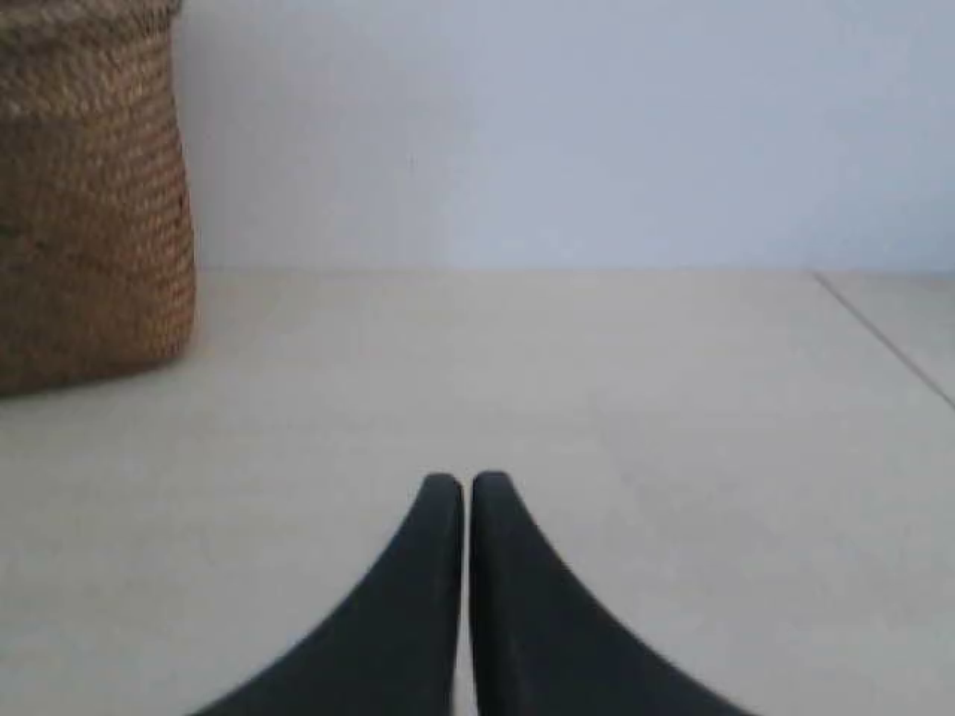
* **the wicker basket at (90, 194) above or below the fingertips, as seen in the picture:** above
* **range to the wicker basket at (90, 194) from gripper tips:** 42 cm
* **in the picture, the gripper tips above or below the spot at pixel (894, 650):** above
